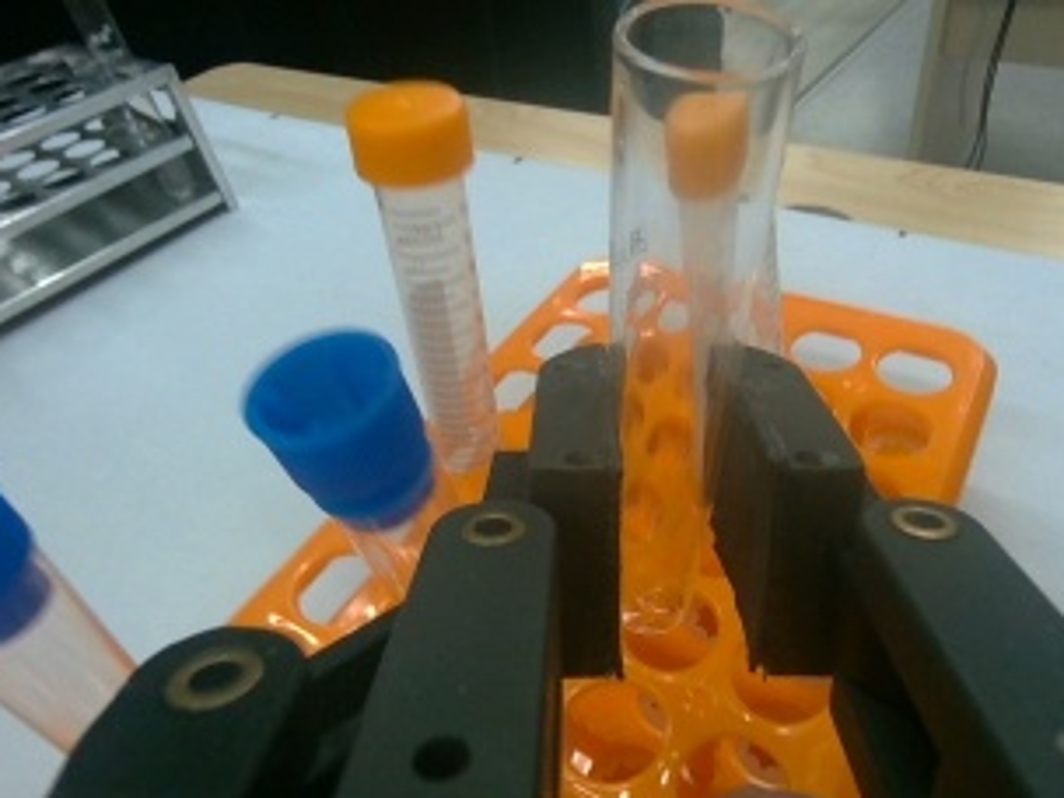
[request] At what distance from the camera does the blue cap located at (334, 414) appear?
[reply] 3.2in
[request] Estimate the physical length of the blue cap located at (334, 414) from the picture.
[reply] 0.8in
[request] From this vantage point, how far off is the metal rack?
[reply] 13.1in
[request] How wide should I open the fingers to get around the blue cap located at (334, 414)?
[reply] 0.6in
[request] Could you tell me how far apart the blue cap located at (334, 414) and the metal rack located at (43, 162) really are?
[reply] 13.8in
